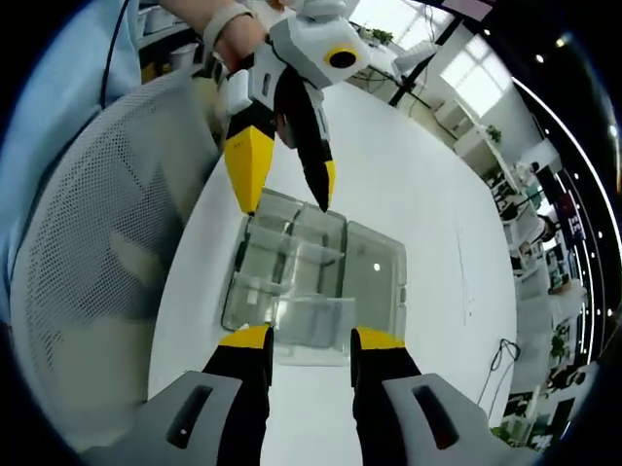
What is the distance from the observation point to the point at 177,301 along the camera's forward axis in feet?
0.624

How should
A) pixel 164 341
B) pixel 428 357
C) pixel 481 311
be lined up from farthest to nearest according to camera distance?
pixel 481 311, pixel 428 357, pixel 164 341

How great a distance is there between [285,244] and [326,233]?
3.20 inches

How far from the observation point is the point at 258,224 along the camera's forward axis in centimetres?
26.5

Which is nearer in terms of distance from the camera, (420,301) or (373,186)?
(420,301)

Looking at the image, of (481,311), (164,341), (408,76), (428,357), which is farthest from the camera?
(408,76)

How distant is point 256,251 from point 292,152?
19.2 cm

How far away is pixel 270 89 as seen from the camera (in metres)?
0.110

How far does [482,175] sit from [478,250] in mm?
3904

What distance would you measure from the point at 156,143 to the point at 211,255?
164 mm

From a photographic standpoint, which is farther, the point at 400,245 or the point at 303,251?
the point at 400,245

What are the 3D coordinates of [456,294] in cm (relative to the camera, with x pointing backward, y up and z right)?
(-36.2, -13.6, 32.4)

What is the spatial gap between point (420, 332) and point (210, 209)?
381mm

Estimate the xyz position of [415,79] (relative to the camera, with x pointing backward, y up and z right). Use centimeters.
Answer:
(-65.0, 70.3, 47.0)

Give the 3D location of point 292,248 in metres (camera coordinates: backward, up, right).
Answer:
(-0.245, -0.019, -0.022)

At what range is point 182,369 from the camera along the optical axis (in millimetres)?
159

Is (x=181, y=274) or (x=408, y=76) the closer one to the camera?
(x=181, y=274)

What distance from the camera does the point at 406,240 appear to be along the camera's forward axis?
0.358 meters

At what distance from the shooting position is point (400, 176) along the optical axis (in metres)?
0.439

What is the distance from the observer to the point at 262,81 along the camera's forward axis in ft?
0.337

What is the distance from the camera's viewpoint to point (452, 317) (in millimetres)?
333

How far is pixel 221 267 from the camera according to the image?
227mm

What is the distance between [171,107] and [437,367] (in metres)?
0.585
